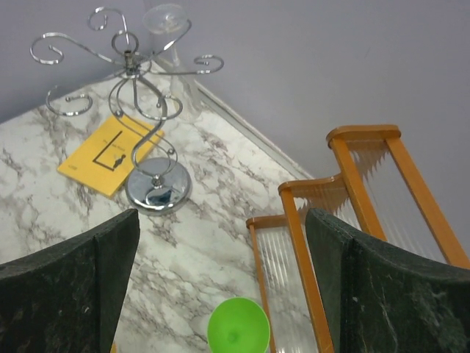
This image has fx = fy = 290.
The lateral shift required before the jaws line up with the green cup is 0.4 inches right.
Counting only the direction the gripper points, the green cup is ahead of the jaw tips by 1.0 inches.
